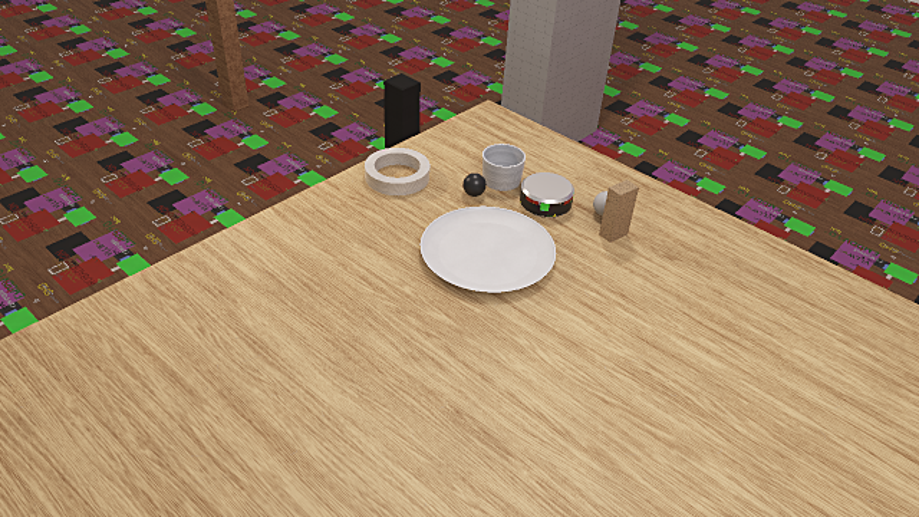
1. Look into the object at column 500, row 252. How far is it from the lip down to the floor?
1.1 centimeters
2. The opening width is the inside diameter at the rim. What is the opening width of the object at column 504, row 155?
6.6 centimeters
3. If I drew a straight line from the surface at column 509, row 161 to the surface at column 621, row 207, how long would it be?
24.4 centimeters
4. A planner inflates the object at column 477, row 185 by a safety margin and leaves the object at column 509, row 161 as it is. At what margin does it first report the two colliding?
1.3 centimeters
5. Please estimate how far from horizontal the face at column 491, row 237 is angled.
0 deg
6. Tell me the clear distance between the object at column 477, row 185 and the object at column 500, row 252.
3.4 centimeters
